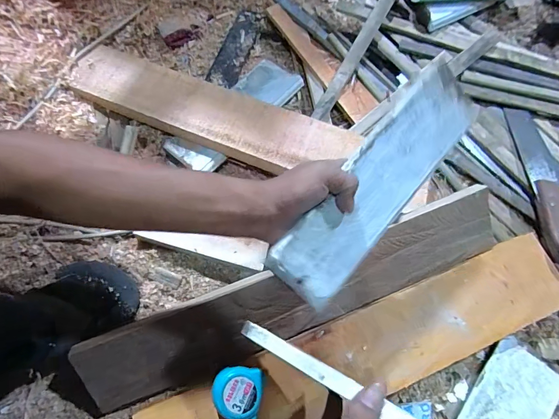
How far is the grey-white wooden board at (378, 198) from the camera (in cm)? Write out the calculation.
Edges: (459, 83), (289, 287)
Physical span ≈ 26.2 cm
Apparent span = √((459 − 289)² + (287 − 83)²) = 266 px
Focal length ≈ 340 px
Distance from the camera = focal length × physical span / apparent span = 340 × 26.2 / 266 = 33.5 cm
